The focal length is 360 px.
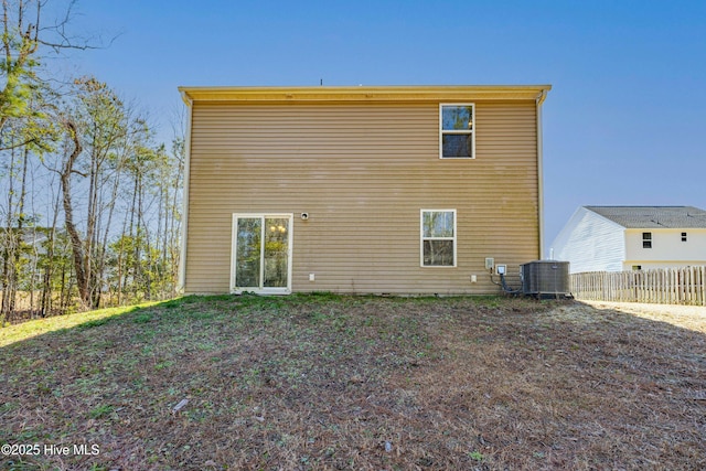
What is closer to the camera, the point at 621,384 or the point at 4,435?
the point at 4,435

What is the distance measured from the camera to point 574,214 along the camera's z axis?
2333 cm

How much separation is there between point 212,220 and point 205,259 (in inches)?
34.6

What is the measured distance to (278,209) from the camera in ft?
26.2

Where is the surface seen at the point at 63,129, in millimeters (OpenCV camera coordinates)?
(-6853, -2506, 8617)

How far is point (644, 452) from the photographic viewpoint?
2.34m

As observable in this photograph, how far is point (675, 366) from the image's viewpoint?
12.2 ft

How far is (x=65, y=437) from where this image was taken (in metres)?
2.60

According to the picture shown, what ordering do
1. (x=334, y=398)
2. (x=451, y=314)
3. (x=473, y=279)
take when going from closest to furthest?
(x=334, y=398) → (x=451, y=314) → (x=473, y=279)

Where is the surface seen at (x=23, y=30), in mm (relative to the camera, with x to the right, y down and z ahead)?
(-6755, -4209, 7469)

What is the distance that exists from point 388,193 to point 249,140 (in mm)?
3338

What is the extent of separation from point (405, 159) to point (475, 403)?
5884mm

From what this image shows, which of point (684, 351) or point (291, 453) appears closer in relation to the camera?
point (291, 453)

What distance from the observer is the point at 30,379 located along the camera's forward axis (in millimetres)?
3529

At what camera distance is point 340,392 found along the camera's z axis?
3.23m

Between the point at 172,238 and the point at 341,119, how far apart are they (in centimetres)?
736

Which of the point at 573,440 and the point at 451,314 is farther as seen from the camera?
the point at 451,314

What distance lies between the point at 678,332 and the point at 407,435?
179 inches

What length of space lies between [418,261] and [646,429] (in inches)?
210

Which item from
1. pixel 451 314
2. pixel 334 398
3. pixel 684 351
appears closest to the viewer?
pixel 334 398

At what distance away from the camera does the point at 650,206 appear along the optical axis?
21.7 m

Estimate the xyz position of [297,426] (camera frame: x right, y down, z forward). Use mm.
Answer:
(-410, 1405, 2680)

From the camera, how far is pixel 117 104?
31.5ft
